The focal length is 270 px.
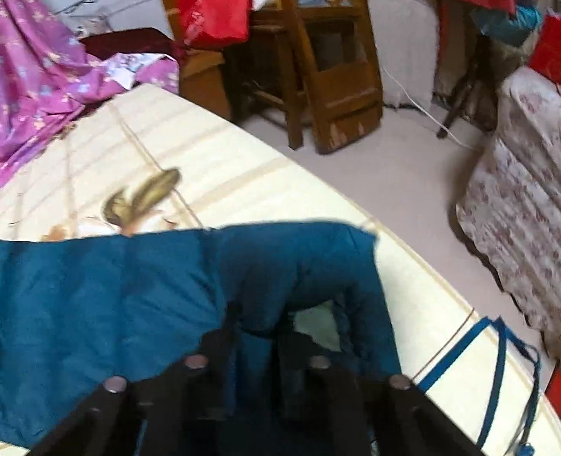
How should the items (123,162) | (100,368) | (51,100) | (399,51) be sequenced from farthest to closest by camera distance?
(399,51) → (51,100) → (123,162) → (100,368)

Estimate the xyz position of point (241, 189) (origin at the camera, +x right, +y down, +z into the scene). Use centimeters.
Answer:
(-3.2, -3.2, 21.7)

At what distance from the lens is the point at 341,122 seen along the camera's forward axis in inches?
34.50

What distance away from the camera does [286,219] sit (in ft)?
0.635

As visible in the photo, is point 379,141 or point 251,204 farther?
point 379,141

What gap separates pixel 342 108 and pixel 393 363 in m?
0.882

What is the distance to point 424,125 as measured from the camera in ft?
3.451

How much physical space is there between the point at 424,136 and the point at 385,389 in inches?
47.60

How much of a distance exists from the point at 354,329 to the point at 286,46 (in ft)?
2.616

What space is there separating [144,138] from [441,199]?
0.886 meters

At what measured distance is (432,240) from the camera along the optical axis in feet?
2.309

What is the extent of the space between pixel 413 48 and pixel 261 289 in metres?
1.243

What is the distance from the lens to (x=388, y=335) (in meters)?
0.119

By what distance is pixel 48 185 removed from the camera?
0.279m

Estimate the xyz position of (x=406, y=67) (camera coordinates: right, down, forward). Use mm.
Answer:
(583, -720, 927)

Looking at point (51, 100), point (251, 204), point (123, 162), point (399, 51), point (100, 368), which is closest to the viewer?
point (100, 368)

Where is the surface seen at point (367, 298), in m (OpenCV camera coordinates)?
(0.047, 0.037, 0.132)

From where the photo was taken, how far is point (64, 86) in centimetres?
48.9

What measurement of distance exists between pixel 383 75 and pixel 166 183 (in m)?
1.122

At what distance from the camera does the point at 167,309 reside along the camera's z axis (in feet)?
0.424

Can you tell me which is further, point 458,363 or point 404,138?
point 404,138

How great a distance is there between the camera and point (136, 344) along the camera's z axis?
4.52 inches

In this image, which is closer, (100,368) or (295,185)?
(100,368)
